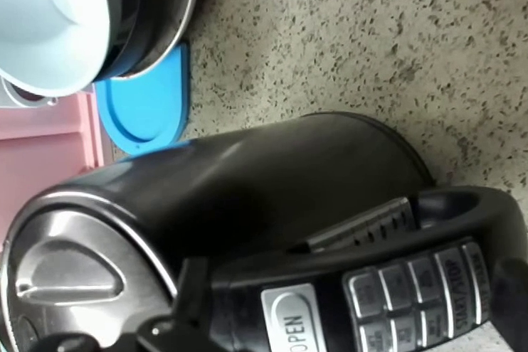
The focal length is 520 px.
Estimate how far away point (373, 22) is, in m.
0.355
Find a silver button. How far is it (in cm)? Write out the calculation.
Location: (450, 264)
Edge pixels: (449, 248), (463, 333)
Size in the image = √((463 − 449)² + (333 − 248)²) = 86 px
Actual size ≈ 2.9 cm
Depth = focal length × actual size ÷ size in the image = 520 × 2.9 ÷ 86 = 17.5 cm
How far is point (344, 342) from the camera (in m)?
0.168
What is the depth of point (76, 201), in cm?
19.7
